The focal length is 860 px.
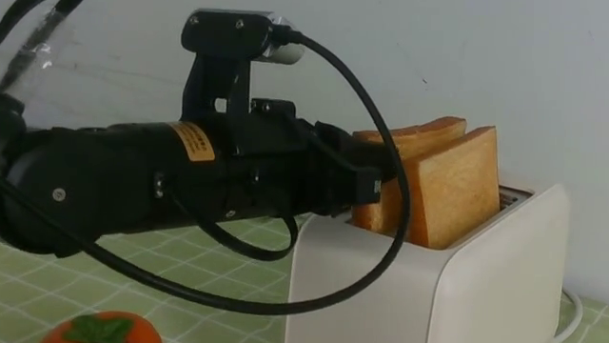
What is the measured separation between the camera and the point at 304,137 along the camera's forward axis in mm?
512

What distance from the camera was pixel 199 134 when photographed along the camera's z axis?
48.9cm

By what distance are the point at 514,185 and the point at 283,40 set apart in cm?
24.7

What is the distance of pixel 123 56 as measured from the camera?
1127mm

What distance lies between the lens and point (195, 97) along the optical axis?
518mm

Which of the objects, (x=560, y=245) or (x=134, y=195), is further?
(x=560, y=245)

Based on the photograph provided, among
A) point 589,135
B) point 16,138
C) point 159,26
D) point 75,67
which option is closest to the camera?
point 16,138

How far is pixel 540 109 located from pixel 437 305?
0.364 meters

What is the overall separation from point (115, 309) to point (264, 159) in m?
0.378

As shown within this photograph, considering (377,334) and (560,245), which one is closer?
(377,334)

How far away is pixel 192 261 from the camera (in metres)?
0.920

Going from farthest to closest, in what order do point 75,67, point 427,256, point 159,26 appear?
point 75,67 → point 159,26 → point 427,256

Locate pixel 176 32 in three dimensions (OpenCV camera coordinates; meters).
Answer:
(-0.147, -0.162, 1.055)

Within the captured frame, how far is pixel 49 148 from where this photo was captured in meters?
0.430

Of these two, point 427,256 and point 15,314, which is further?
point 15,314

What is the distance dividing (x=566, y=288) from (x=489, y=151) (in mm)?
316

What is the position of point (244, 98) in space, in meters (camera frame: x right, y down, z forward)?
(-0.034, -0.042, 0.513)

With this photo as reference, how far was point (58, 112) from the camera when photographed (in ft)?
4.060

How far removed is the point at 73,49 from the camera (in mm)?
1176

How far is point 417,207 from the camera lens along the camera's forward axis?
0.539 m

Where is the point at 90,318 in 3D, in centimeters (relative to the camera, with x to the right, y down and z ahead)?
(-15.6, 10.9, 66.6)

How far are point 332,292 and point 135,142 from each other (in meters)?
0.162

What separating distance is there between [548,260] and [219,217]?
0.892 feet
